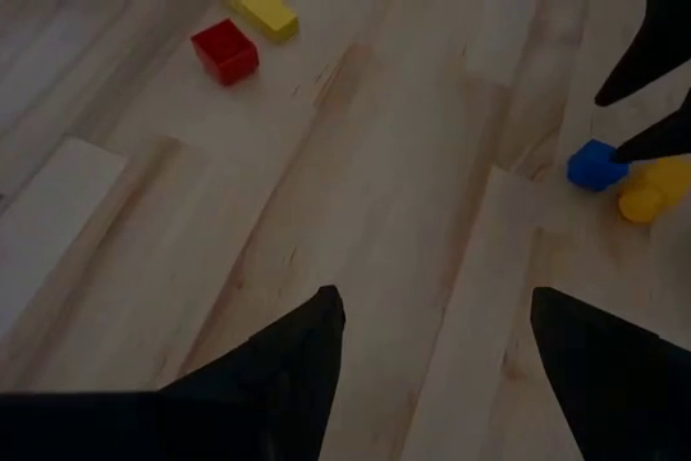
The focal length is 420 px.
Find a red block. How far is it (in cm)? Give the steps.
Location: (227, 50)
Endpoints: (204, 64), (249, 40)
Apparent size = sqrt((249 - 204)**2 + (64 - 40)**2) = 51 px
True size ~ 3.6 cm
Distance from the camera = focal length * true size / apparent size = 420 * 3.6 / 51 = 29.6 cm
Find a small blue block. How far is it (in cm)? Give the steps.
Location: (594, 173)
Endpoints: (580, 149), (608, 186)
Apparent size = sqrt((608 - 580)**2 + (186 - 149)**2) = 46 px
True size ~ 3.6 cm
Distance from the camera = focal length * true size / apparent size = 420 * 3.6 / 46 = 32.9 cm
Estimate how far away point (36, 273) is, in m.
0.240
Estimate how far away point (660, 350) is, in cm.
7.0
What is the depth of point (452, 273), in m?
0.287
